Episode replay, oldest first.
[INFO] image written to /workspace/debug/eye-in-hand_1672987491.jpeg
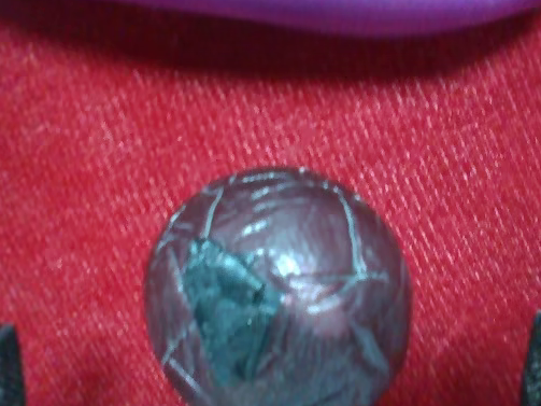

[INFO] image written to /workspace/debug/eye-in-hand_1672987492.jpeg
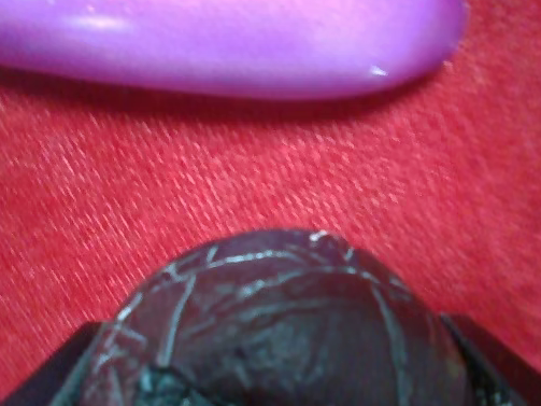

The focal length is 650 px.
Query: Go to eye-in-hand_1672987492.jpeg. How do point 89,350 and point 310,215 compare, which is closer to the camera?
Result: Point 89,350.
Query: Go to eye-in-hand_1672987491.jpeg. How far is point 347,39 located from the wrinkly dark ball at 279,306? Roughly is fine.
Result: 76 mm.
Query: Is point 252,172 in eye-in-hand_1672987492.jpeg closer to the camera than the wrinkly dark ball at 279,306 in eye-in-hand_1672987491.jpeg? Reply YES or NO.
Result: NO.
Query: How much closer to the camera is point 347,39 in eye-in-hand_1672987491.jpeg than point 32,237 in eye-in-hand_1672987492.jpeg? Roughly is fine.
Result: 38 mm.
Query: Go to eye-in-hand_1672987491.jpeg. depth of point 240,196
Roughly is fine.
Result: 132 mm.
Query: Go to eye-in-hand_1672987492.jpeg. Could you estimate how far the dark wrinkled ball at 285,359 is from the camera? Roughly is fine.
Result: 77 mm.
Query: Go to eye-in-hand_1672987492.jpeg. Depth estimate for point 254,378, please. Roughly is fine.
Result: 77 mm.
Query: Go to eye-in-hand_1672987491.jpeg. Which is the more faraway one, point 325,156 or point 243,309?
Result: Point 325,156.
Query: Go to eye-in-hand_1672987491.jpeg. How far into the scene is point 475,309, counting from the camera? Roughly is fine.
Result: 177 mm.
